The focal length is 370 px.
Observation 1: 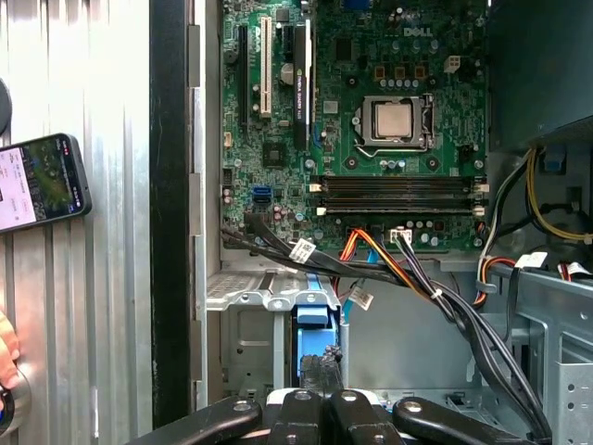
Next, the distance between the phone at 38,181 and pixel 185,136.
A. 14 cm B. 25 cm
B.
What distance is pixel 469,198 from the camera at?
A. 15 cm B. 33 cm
B.
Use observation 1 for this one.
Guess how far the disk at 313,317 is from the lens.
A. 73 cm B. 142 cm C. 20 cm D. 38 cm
C.
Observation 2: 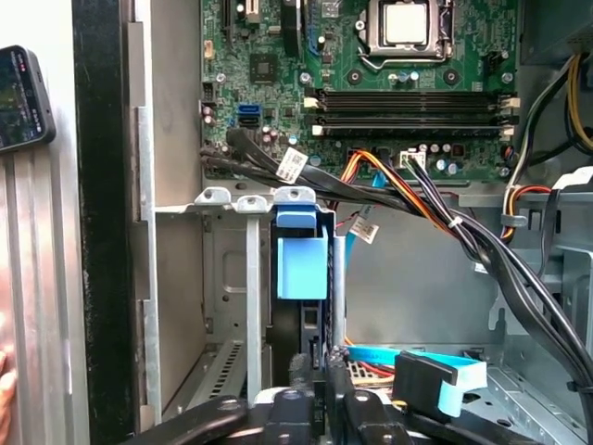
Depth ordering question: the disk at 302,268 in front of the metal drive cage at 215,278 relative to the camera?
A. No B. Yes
B.
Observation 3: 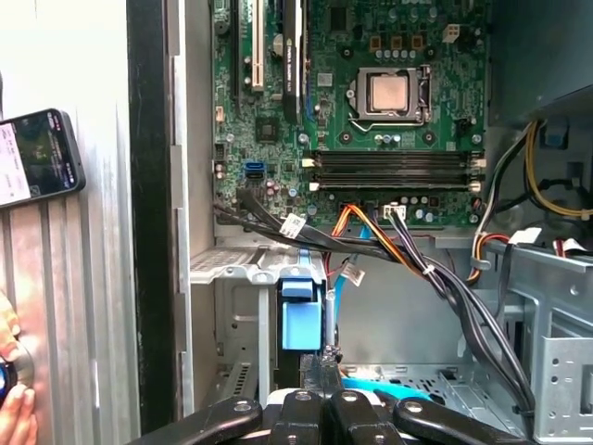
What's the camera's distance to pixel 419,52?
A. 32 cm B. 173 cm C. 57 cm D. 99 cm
A.
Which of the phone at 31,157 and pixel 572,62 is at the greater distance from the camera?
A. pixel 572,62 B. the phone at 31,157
B.
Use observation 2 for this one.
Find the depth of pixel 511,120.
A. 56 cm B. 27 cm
B.
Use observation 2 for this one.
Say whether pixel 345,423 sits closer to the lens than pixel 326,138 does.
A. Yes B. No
A.
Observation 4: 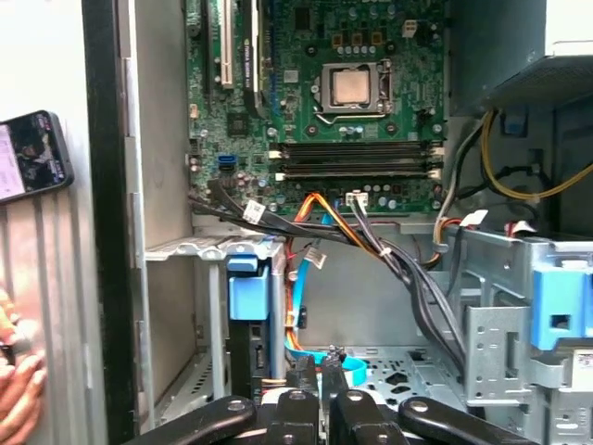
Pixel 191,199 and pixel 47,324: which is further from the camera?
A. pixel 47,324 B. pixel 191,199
A.
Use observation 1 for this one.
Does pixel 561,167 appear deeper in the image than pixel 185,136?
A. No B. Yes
B.
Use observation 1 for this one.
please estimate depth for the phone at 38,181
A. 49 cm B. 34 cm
B.
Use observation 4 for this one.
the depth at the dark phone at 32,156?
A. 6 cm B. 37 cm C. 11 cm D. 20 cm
B.
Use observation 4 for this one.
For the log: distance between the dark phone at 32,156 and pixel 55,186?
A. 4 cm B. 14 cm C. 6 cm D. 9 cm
A.
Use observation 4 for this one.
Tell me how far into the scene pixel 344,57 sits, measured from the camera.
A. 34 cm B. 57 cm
A.
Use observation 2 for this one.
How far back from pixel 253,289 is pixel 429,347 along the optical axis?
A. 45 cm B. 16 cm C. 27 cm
B.
